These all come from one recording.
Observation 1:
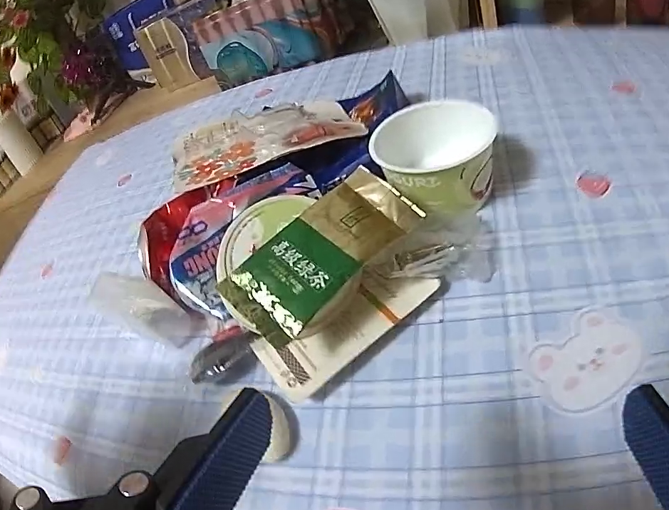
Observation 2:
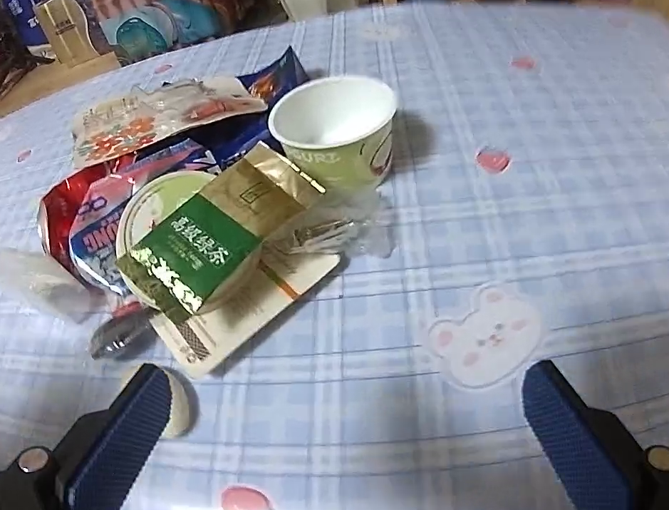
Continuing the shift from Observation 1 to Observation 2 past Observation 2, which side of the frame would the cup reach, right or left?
left
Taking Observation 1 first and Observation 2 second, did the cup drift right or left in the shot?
left
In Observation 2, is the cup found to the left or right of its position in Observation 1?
left
